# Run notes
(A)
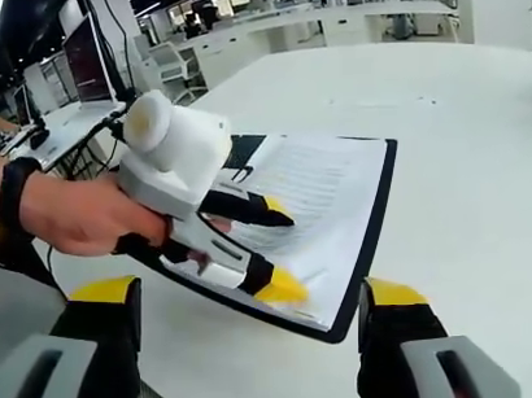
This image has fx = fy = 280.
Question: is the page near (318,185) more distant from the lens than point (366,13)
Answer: no

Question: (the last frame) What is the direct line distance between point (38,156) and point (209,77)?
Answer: around 260.1 cm

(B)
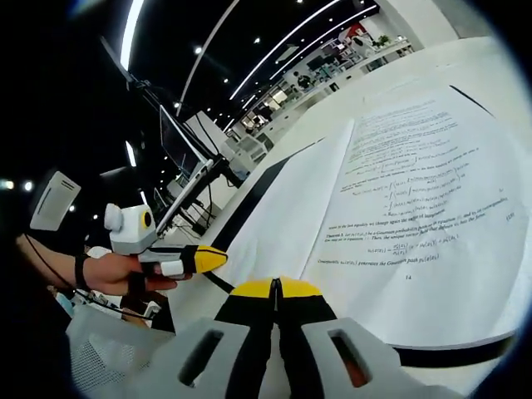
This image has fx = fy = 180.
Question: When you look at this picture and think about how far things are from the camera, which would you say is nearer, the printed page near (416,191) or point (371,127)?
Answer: the printed page near (416,191)

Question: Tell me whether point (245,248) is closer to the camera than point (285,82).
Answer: yes

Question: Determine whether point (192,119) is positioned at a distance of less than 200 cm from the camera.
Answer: no

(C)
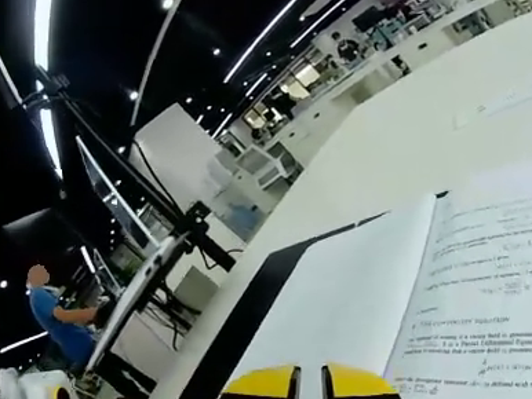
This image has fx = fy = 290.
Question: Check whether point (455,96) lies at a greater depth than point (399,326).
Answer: yes

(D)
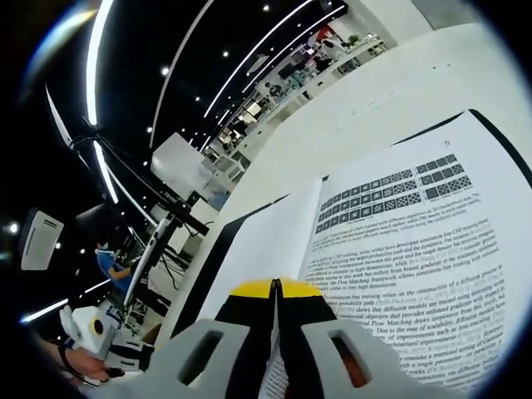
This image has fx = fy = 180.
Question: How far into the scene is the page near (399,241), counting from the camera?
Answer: around 8.3 cm

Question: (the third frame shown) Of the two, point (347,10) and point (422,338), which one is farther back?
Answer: point (347,10)

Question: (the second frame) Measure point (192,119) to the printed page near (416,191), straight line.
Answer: around 519.7 cm

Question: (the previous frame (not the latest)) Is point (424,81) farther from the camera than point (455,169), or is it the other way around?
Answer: point (424,81)

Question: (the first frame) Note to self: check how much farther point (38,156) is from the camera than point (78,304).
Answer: around 41.2 cm

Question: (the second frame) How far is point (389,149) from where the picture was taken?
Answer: around 14.0 cm

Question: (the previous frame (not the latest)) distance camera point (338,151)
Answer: around 63.8 cm

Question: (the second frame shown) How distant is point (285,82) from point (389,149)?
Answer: around 604.6 cm

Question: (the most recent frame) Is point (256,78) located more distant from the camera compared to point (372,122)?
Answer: yes

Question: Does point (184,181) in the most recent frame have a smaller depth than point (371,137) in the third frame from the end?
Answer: no

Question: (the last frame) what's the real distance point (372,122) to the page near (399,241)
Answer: around 19.5 cm

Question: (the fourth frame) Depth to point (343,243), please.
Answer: around 11.8 cm

